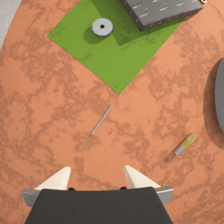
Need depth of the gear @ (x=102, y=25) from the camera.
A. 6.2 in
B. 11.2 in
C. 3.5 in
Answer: B. 11.2 in
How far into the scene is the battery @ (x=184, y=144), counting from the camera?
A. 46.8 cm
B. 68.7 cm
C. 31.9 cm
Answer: C. 31.9 cm
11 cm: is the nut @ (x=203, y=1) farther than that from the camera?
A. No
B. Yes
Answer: B. Yes
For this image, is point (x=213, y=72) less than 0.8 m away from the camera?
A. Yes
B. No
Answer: A. Yes
